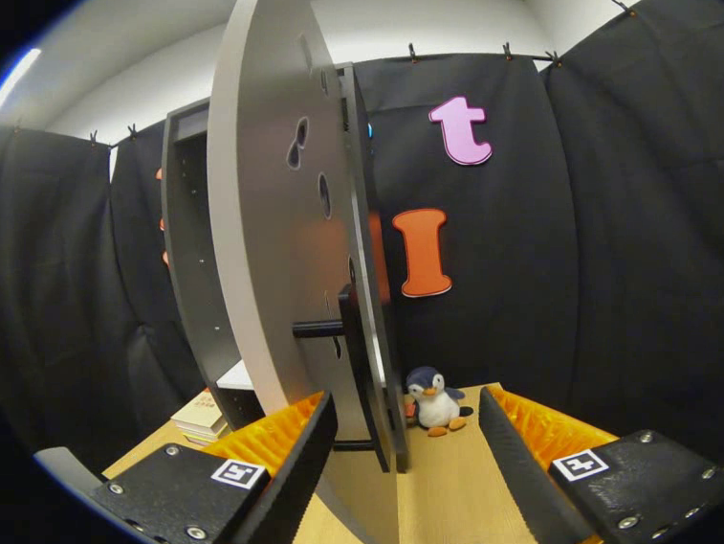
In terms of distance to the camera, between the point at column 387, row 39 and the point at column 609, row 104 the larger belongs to the point at column 387, row 39.
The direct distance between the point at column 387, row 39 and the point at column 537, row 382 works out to 70.4 in.
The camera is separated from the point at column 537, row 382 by 38.8 in.
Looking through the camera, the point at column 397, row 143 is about 37.6 in away.
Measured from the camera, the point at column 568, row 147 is 34.6 in away.
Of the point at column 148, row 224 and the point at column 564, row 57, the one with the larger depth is the point at column 148, row 224.
